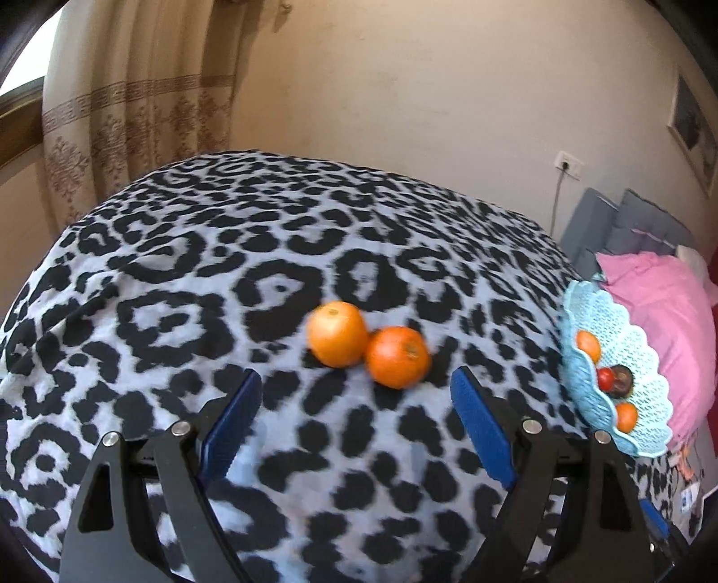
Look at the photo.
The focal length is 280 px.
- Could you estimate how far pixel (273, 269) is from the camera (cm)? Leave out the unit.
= 21.8
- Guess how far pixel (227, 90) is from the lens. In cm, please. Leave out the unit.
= 79.9
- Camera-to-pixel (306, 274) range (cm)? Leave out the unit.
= 22.2
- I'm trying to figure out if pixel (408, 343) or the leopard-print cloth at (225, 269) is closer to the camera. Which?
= pixel (408, 343)
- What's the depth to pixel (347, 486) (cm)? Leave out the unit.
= 12.1
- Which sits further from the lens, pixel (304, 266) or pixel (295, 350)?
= pixel (304, 266)
